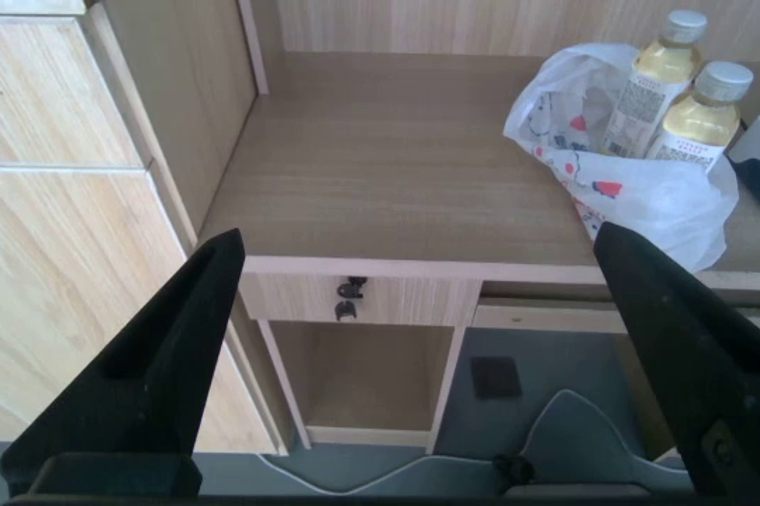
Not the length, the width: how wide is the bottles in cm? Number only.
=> 5.7
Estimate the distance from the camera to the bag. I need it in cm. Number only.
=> 42.8
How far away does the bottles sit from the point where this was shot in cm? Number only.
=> 41.3
